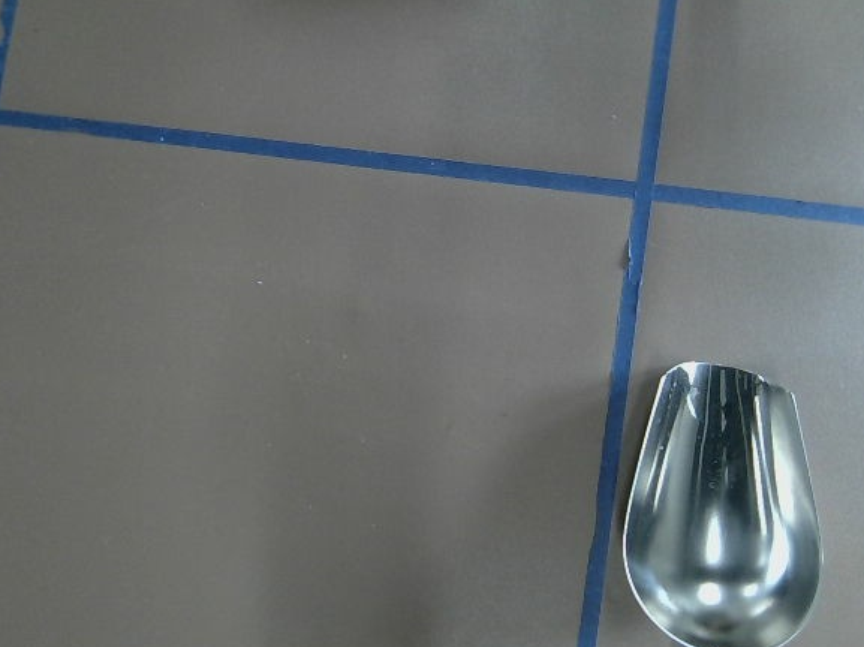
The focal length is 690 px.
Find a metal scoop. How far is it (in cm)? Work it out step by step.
Position in the image: (722, 538)
Edge pixels: (624, 541), (816, 521)
Size in the image = √((816 − 624)² + (541 − 521)²) = 193 px
True size ≈ 10.1 cm
Depth = focal length × true size / size in the image = 690 × 10.1 / 193 = 36.1 cm
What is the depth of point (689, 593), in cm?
36.5
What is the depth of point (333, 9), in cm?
41.6
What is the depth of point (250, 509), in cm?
39.8
